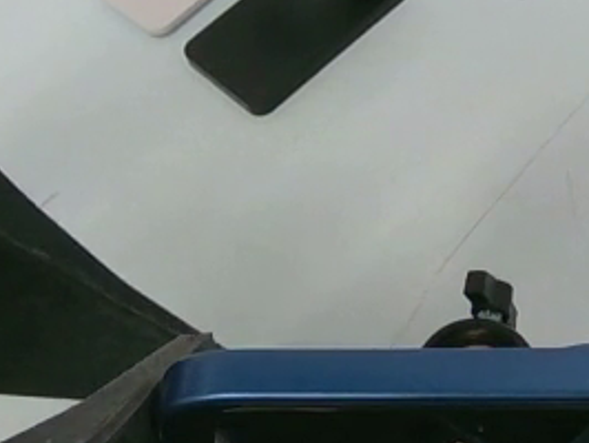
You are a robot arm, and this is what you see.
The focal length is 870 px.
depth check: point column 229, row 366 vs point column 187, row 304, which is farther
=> Point column 187, row 304.
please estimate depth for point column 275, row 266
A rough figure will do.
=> 41 centimeters.
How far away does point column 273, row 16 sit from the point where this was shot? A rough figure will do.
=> 49 centimeters.
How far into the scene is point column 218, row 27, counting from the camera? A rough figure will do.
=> 50 centimeters.
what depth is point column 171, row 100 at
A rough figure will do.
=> 49 centimeters.
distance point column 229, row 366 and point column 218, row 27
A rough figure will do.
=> 41 centimeters.
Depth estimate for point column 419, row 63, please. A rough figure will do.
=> 46 centimeters.
